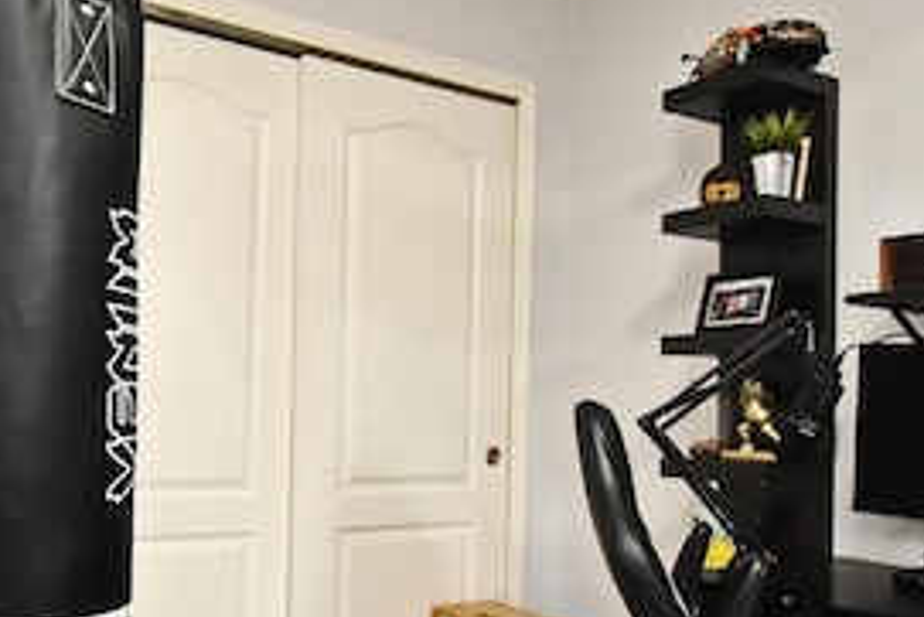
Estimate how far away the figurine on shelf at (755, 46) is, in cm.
238.9
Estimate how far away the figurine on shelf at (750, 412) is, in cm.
245.3
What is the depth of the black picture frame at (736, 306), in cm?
255.5
